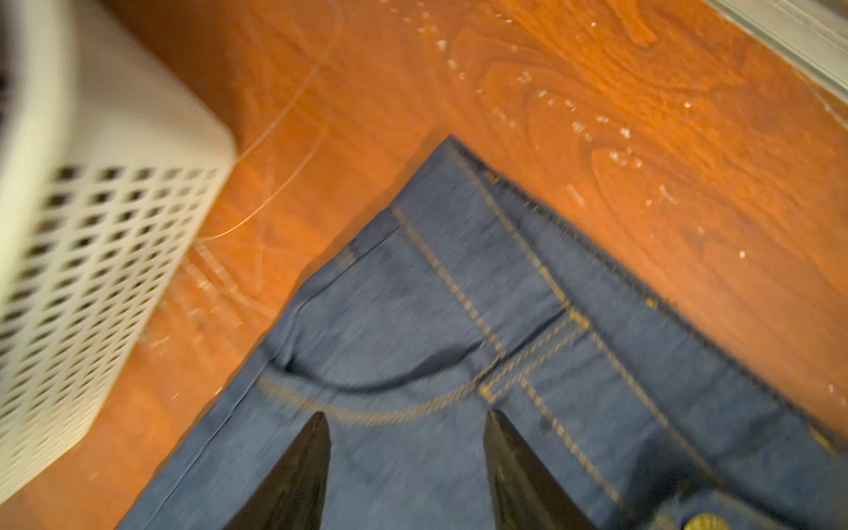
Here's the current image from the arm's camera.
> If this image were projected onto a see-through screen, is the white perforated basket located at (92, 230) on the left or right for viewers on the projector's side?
left
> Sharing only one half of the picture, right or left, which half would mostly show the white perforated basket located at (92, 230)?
left
